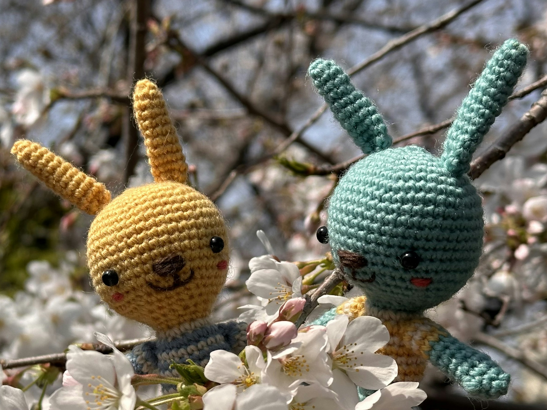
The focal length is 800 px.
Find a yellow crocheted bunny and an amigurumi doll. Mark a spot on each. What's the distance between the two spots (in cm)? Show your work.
Yellow crocheted bunny: at (151, 236), depth ~ 28.3 cm
Amigurumi doll: at (415, 222), depth ~ 27.1 cm
Gap in the image plane ~ 9.2 cm
Depth gap = 28.3 - 27.1 = 1.2 cm
Distance = sqrt(gap in the image plane**2 + depth gap**2) = sqrt(9.2**2 + 1.2**2) = 9.3 cm
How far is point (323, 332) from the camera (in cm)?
26.5
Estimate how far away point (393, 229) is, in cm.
27.2
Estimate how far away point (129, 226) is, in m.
0.284
